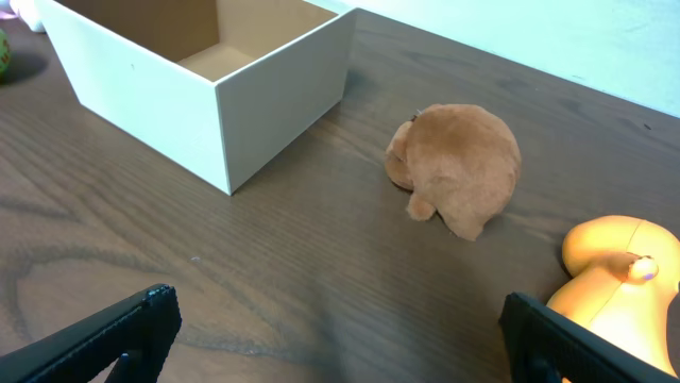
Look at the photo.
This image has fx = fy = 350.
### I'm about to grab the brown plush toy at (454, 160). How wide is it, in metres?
0.097 m

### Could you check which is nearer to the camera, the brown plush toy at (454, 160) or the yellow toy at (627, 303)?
the yellow toy

